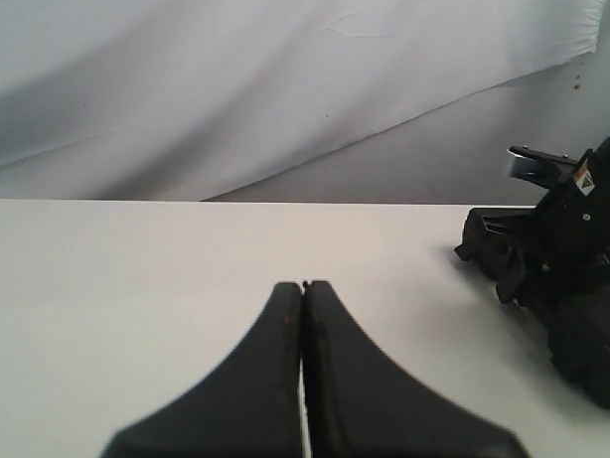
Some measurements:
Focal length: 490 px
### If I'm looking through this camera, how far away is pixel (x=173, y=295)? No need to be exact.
19 inches

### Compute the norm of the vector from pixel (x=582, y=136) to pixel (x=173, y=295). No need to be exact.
38 inches

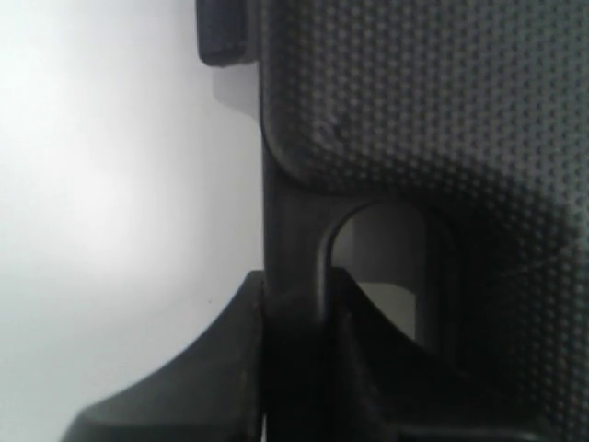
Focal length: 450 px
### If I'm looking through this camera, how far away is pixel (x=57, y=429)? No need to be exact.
5 inches

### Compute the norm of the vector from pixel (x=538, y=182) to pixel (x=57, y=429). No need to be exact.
6 inches

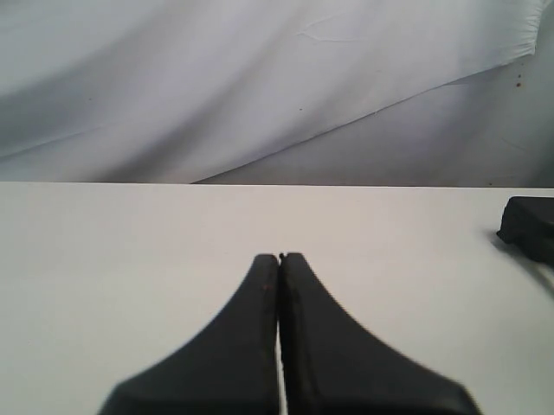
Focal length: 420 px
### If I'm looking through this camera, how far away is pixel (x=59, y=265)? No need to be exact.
19 inches

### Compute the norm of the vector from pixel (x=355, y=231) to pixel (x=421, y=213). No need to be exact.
5 inches

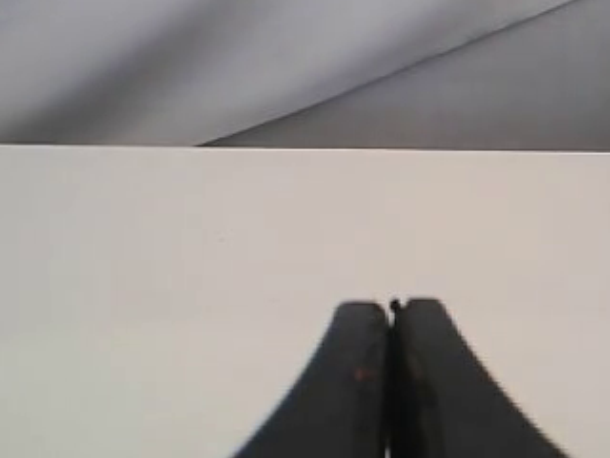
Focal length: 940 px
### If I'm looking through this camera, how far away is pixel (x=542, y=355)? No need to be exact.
19 inches

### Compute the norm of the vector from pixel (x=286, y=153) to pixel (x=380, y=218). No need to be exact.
5 inches

